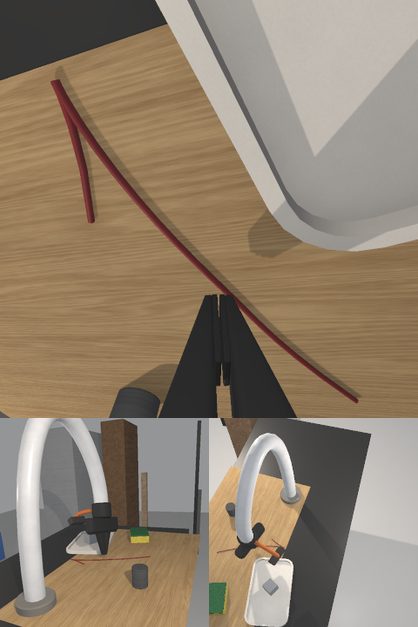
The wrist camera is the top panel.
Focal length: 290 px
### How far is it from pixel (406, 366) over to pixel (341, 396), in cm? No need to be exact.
6 cm.

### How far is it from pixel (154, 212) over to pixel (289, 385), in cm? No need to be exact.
17 cm.

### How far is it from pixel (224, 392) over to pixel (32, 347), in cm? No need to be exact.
16 cm.

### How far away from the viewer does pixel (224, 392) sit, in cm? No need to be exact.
23 cm.

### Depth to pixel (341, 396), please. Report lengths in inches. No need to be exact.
8 in.

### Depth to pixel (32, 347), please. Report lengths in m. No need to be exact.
0.24 m.

